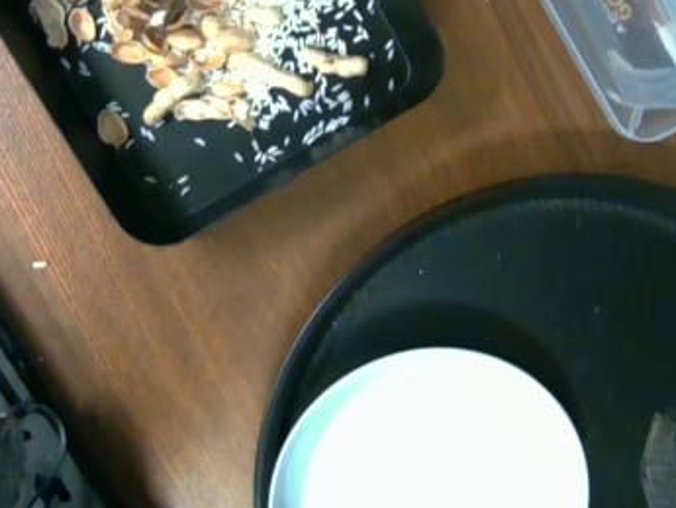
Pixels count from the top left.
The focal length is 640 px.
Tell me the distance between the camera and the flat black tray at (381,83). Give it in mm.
353 mm
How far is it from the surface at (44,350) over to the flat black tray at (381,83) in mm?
243 mm
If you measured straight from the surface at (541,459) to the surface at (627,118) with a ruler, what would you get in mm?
208 mm
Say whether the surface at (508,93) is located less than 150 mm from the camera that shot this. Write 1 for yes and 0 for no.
0
